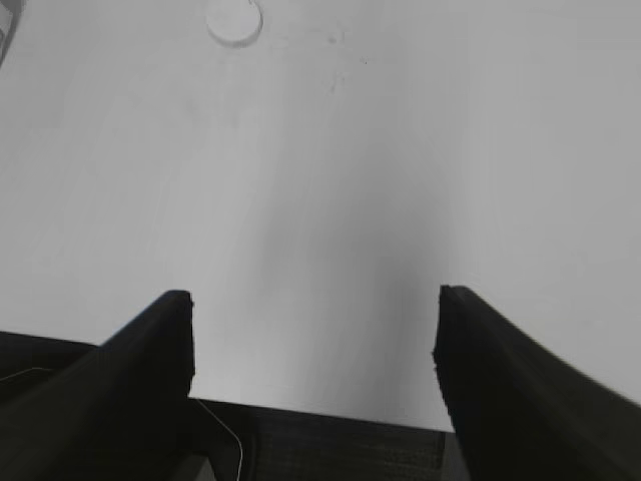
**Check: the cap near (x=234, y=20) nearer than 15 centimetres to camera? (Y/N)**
N.

